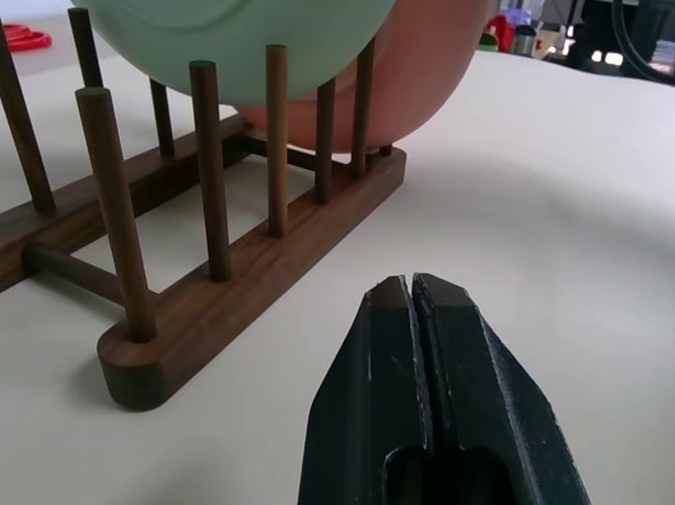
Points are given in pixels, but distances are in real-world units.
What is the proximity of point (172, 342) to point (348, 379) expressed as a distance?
11.6 cm

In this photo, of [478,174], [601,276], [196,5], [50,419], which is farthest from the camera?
[478,174]

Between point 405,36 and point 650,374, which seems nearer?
point 650,374

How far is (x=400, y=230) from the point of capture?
271 mm

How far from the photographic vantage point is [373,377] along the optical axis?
67 mm

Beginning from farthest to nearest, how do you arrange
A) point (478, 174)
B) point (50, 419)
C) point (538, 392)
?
point (478, 174)
point (50, 419)
point (538, 392)

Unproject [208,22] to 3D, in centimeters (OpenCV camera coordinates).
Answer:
(-5.0, -9.0, 19.6)

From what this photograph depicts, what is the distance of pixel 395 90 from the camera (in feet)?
0.84

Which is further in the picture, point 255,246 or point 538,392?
point 255,246

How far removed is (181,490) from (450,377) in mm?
110

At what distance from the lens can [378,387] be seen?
0.07 meters

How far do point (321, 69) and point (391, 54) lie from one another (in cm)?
5.6

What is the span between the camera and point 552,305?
0.732 ft

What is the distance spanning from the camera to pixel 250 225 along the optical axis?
0.26 meters

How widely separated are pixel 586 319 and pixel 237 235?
0.17m

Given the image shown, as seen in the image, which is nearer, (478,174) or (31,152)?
(31,152)

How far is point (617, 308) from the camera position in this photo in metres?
0.22

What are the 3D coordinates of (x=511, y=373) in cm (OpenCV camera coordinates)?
(2.4, 1.7, 6.9)

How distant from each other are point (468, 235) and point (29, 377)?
20.7 cm

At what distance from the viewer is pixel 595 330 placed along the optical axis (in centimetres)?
21.1

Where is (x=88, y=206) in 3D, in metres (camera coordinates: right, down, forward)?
(-0.117, -0.022, 0.240)

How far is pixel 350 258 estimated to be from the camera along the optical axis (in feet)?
0.81

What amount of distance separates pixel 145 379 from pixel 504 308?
0.15 m
